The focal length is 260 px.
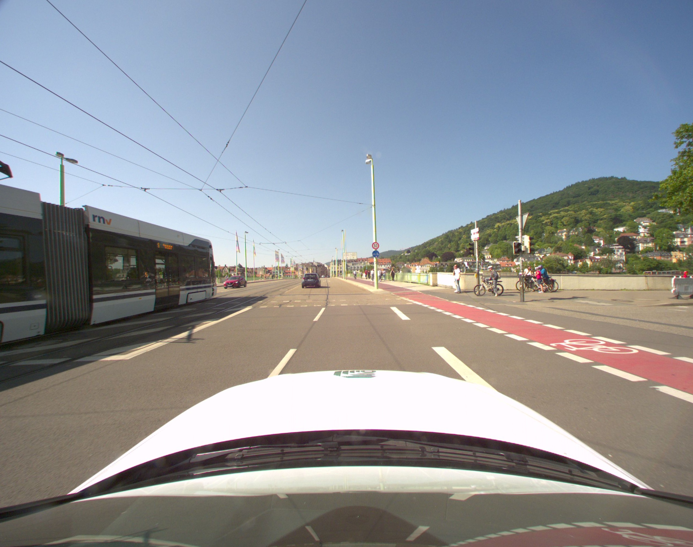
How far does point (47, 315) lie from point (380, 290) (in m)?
16.4

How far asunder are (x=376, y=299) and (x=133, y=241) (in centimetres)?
1053

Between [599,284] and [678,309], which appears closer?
[678,309]

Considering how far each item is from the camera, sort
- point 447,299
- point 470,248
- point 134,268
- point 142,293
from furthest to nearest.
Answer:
point 470,248 → point 447,299 → point 134,268 → point 142,293

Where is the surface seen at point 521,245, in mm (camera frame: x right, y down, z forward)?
(8119, -1229, 12363)

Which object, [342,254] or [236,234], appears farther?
[342,254]

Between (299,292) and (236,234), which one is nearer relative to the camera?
(299,292)

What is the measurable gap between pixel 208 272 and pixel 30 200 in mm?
9549

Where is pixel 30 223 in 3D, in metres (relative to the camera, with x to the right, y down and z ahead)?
(-7.56, -1.12, 6.10)

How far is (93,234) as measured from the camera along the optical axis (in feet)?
25.5

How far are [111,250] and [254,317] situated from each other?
15.9ft

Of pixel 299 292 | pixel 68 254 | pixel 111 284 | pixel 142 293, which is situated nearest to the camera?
pixel 68 254

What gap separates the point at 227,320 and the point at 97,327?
150 inches

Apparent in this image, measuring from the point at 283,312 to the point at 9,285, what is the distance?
666 cm

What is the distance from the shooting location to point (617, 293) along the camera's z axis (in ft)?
48.7

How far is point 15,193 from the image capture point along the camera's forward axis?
19.5 ft

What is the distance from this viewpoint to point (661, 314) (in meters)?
8.82

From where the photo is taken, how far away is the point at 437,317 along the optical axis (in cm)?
861

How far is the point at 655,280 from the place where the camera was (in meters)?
18.5

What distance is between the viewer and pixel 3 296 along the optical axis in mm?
5650

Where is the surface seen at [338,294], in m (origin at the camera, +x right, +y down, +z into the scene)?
(-0.83, 1.45, 17.08)

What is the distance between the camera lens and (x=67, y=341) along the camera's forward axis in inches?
246

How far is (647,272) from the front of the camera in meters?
22.6
